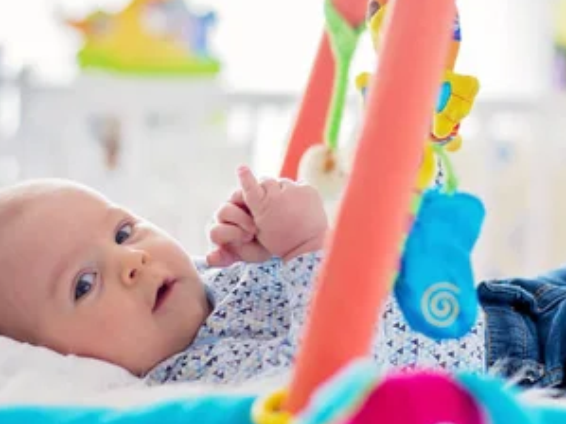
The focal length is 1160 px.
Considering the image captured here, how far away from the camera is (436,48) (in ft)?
2.05

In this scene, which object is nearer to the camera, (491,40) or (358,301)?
(358,301)

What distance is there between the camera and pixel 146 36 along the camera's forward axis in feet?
7.74

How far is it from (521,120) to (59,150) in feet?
2.97

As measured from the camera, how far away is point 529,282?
1.08m

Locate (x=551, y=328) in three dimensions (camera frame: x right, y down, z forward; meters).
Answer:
(0.24, 0.10, 1.01)

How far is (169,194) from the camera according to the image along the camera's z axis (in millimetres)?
2150

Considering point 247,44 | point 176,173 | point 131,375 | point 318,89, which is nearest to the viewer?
point 131,375

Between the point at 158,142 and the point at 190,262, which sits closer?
the point at 190,262

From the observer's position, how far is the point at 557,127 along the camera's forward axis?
2244 millimetres

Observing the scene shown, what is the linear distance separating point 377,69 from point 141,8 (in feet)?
5.94

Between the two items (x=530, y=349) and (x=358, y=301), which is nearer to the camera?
(x=358, y=301)

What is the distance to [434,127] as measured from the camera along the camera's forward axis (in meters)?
0.86

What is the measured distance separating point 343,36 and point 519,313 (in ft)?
1.01

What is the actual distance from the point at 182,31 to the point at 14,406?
1721mm

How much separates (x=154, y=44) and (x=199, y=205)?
396mm

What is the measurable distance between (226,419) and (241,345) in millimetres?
234

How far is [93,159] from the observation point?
2.19 metres

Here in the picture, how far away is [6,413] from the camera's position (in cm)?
73

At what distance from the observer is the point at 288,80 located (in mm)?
2991

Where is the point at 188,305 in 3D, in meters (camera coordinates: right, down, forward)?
(-0.08, 0.08, 0.97)

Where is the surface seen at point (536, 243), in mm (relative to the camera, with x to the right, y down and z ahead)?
(502, 62, 2265)

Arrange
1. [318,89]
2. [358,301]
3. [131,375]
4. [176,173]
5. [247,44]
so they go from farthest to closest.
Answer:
[247,44], [176,173], [318,89], [131,375], [358,301]
